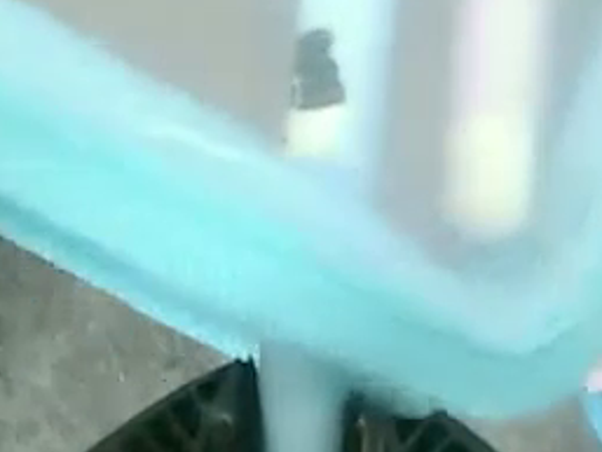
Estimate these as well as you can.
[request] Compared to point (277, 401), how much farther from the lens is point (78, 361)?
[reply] Approximately 108 millimetres.
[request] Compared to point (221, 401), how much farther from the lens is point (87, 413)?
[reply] Approximately 120 millimetres.
